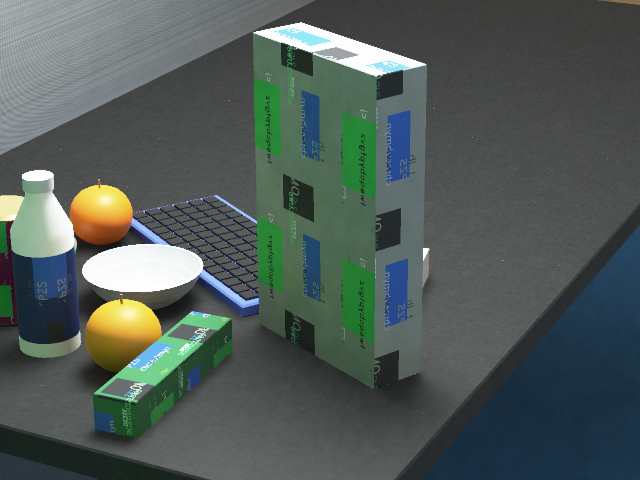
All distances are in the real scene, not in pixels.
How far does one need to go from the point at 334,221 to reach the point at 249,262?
27.4 centimetres

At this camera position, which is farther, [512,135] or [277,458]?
[512,135]

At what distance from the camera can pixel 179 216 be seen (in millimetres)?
1903

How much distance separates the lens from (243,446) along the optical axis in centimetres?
143.8

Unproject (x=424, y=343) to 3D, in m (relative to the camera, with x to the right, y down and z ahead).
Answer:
(0.105, 0.104, 1.627)

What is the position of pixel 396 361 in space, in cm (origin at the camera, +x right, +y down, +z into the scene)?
(7.3, 11.5, 154.2)

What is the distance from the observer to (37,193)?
1552mm

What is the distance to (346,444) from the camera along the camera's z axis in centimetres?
144.1

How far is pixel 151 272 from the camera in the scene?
1.764m

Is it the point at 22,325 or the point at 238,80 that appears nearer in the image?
the point at 22,325

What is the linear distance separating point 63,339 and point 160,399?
0.550 feet

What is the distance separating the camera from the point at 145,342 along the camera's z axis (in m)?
1.541

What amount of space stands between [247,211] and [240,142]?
0.256m

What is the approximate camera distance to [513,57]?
2.572m

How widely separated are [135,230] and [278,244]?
0.327 m

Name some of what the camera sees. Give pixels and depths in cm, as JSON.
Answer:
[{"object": "bowl", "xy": [143, 274], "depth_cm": 176.3}]

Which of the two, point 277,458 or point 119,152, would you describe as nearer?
point 277,458

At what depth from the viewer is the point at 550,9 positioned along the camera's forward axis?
9.349ft
